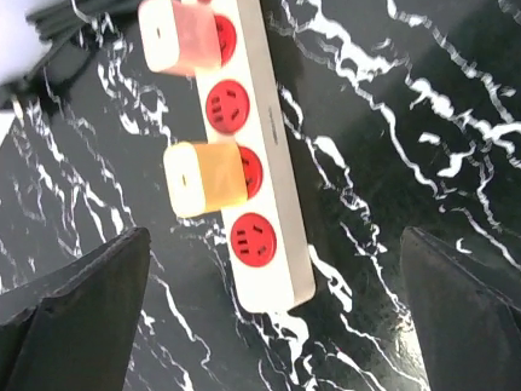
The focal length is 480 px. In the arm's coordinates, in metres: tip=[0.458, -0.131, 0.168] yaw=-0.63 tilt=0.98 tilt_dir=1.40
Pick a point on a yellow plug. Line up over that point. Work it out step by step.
Yellow plug: pixel (205, 179)
Where the gripper would land: (423, 202)
Gap right in the picture ~ -0.106 m
Gap up in the picture ~ 0.015 m
Picture right, in the arm's axes = (cos(yaw), sin(yaw)) = (cos(-0.63), sin(-0.63)) = (0.808, -0.589)
Picture up, in the arm's axes = (-sin(yaw), cos(yaw)) = (0.589, 0.808)
Move = gap right * picture right + gap up * picture up = -0.106 * (0.808, -0.589) + 0.015 * (0.589, 0.808) = (-0.077, 0.075) m
Target = tip + move = (0.458, -0.131) + (-0.077, 0.075) = (0.381, -0.056) m
Distance to move = sqrt((-0.077)**2 + 0.075**2) = 0.107 m
Lined up to begin with (within 0.02 m)? 0.107 >= 0.02, so no
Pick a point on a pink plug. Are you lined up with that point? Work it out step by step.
Pink plug: pixel (178, 34)
Where the gripper would land: (423, 202)
Gap right in the picture ~ -0.120 m
Gap up in the picture ~ 0.100 m
Picture right, in the arm's axes = (cos(yaw), sin(yaw)) = (cos(-0.63), sin(-0.63)) = (0.808, -0.589)
Picture up, in the arm's axes = (-sin(yaw), cos(yaw)) = (0.589, 0.808)
Move = gap right * picture right + gap up * picture up = -0.120 * (0.808, -0.589) + 0.100 * (0.589, 0.808) = (-0.038, 0.151) m
Target = tip + move = (0.458, -0.131) + (-0.038, 0.151) = (0.420, 0.020) m
Distance to move = sqrt((-0.038)**2 + 0.151**2) = 0.156 m
Lined up (within 0.02 m)? 0.156 >= 0.02, so no
